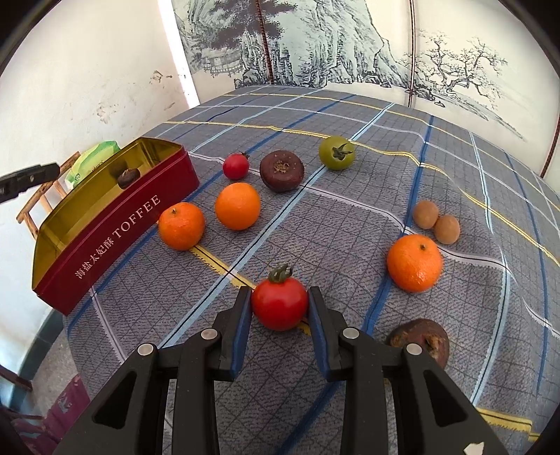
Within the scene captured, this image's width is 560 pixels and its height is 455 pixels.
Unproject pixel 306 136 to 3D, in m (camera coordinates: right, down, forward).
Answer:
(0.041, -0.144, 0.280)

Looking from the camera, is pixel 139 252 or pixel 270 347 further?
pixel 139 252

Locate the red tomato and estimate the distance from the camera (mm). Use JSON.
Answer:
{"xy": [279, 303], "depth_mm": 101}

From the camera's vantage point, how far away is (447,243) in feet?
0.442

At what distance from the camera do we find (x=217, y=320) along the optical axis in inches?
3.56

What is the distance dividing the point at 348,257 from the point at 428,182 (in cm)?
13.8

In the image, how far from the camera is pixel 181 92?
2.885 ft

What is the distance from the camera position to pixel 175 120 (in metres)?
0.472

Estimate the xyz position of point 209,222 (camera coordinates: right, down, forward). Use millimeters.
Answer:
(-63, -15, 190)

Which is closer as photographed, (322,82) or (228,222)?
(228,222)

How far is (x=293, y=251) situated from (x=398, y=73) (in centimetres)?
63.6

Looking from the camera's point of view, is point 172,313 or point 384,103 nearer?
point 172,313

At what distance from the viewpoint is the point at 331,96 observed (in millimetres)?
429

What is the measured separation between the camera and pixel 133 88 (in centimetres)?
66.7

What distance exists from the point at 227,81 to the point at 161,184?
846 mm

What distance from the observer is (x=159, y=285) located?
152mm

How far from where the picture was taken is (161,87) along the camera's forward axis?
0.777m

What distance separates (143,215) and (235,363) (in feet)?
0.601
